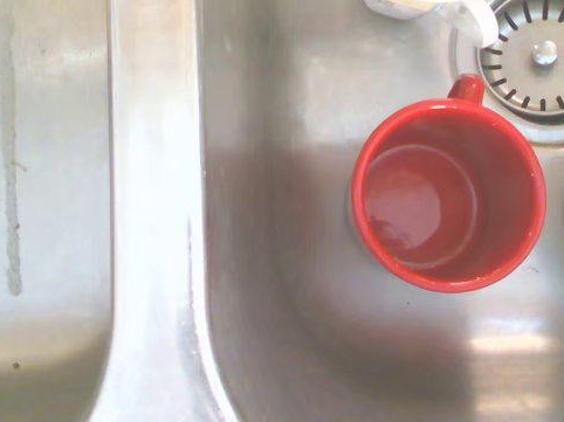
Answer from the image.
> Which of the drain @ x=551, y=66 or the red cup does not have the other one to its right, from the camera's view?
The drain.
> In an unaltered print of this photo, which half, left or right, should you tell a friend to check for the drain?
Right.
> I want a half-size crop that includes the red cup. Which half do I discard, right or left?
Left.
